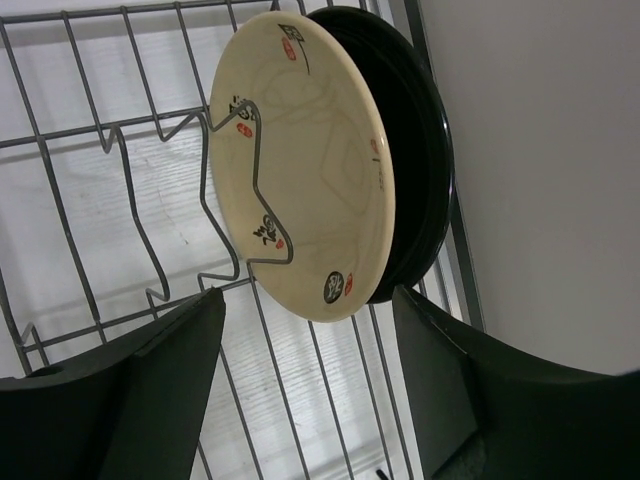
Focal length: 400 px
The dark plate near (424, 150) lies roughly 74 mm from the fingertips.
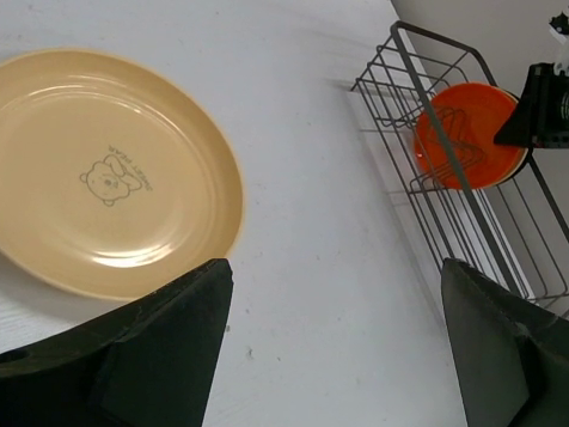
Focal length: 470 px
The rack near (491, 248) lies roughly 386 mm from the fingertips.
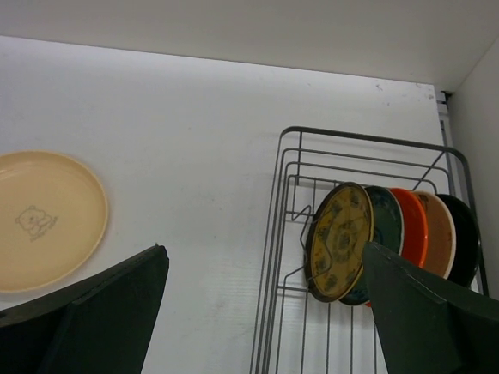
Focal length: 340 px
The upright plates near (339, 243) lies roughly 288 mm from the fingertips.
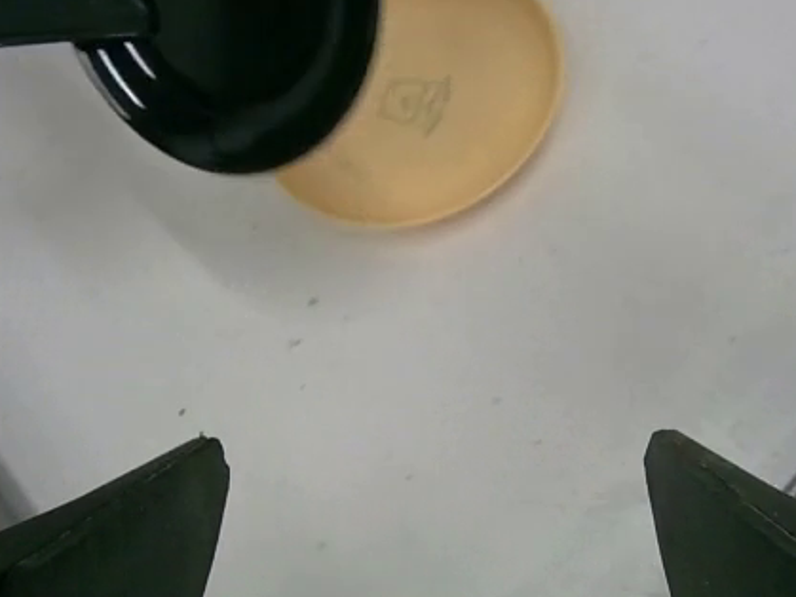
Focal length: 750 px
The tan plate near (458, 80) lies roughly 388 mm from the fingertips.
